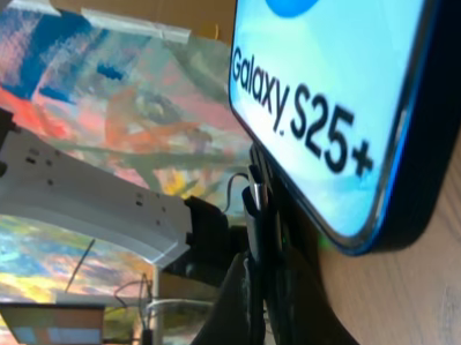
1. how far r the fingers from the phone
A: 7.2 cm B: 5.0 cm
A: 7.2 cm
